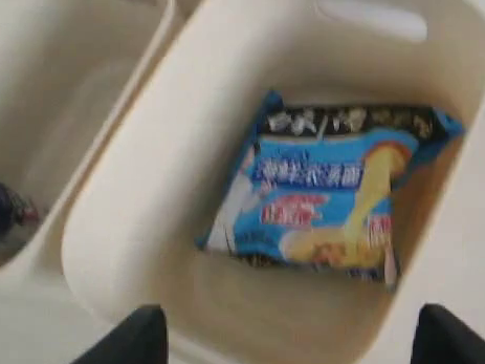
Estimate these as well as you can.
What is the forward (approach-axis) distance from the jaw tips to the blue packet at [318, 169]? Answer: 217 millimetres
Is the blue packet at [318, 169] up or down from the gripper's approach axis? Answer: down
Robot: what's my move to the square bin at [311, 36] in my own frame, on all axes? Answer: right by 17 millimetres, up by 54 millimetres, forward by 281 millimetres
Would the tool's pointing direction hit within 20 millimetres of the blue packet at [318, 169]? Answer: no
